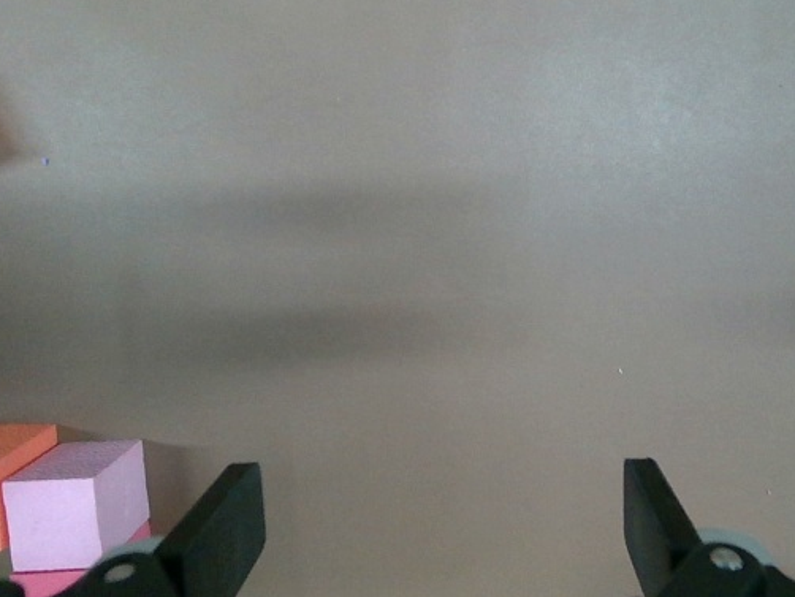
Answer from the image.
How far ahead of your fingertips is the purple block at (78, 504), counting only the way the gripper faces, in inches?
8.7in

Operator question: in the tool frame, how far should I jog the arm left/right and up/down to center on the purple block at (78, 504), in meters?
left 0.252m; down 0.136m

